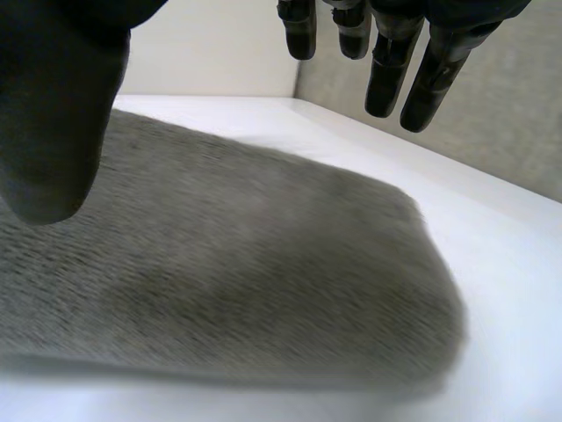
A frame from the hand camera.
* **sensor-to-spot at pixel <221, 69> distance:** 29.7 inches
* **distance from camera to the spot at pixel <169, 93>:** 27.6 inches
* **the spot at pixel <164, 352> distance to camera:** 6.0 inches
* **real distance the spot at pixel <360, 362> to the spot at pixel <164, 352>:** 3.6 inches
